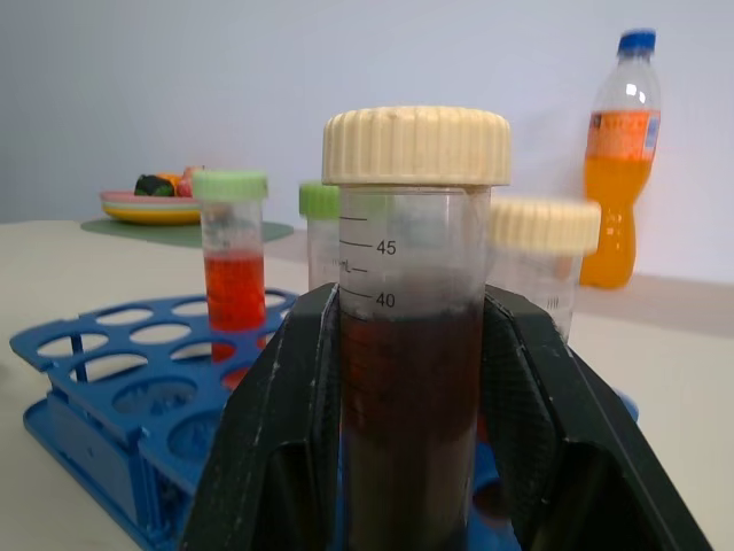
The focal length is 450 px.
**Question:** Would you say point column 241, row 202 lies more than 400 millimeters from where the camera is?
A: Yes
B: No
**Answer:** B: No

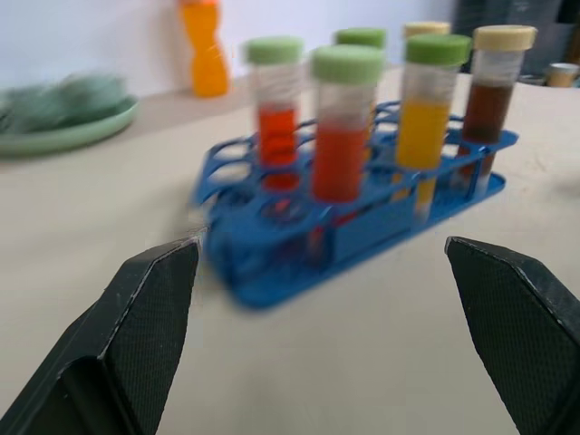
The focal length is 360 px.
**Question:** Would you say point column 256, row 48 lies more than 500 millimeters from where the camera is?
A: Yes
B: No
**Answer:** B: No

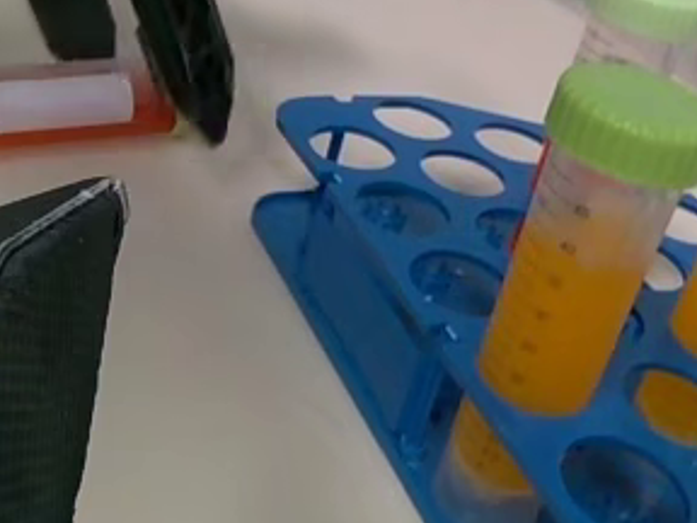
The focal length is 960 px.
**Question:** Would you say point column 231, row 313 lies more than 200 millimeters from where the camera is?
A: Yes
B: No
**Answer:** A: Yes

